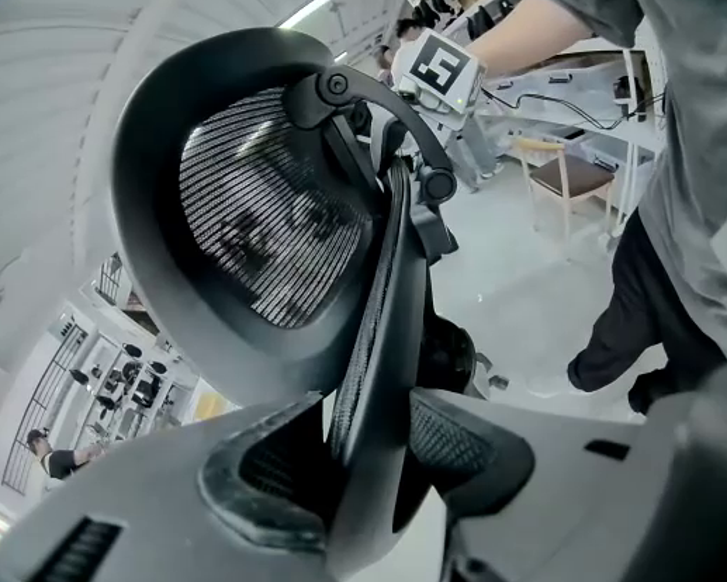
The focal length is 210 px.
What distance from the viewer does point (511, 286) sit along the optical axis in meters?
1.115

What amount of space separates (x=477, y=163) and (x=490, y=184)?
0.247 metres

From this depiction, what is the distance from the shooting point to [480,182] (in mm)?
1859

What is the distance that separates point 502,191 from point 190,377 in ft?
15.665

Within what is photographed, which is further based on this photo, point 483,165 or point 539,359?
point 483,165

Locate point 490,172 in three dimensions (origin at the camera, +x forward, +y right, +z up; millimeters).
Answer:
(1814, 1316, 1220)

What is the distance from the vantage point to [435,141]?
230mm

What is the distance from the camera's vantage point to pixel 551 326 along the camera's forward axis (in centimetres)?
84.1

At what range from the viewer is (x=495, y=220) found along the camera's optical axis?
149.1 centimetres

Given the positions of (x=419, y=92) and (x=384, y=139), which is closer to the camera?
(x=419, y=92)

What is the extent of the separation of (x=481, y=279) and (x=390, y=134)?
127.6 cm

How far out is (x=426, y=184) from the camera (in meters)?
0.263

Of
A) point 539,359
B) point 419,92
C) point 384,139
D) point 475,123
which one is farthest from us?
point 475,123

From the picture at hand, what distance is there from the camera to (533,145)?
0.661 m

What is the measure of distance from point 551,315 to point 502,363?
35.8cm

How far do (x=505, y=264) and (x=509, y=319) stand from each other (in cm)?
40.3

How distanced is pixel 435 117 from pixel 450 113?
0.78 inches

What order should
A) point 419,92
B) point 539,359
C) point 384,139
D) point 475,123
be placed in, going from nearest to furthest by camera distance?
point 419,92 → point 384,139 → point 539,359 → point 475,123

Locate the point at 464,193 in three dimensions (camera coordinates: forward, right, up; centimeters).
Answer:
(194.0, 105.1, 100.5)

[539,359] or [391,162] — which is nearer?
[391,162]

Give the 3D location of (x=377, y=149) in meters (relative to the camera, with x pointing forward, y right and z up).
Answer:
(0.269, 0.021, 0.204)

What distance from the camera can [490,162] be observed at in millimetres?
1760

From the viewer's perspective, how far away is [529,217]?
4.246 ft
